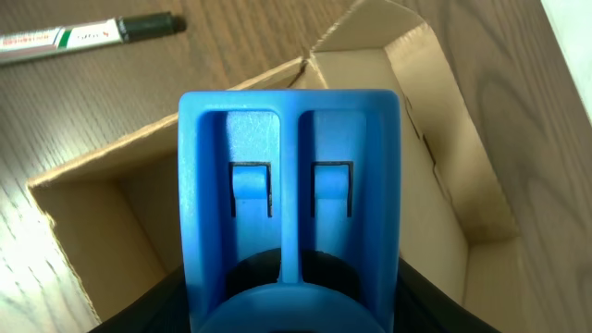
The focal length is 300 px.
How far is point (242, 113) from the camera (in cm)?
7.5
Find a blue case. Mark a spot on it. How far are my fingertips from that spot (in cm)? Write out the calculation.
Where the fingertips would meet: pixel (292, 275), depth ≈ 9.5 cm
Blue case: pixel (290, 152), depth ≈ 7.0 cm
Forward = object depth - fingertip depth = 7.0 - 9.5 = -2.5 cm
Right of the fingertips ≈ 0.0 cm
Down from the fingertips ≈ -3.8 cm
Straight-line distance = sqrt(forward^2 + right^2 + down^2) = sqrt((-2.5)^2 + 0.0^2 + (-3.8)^2) = 4.5 cm
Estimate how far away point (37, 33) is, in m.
0.20
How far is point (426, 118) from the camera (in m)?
0.25
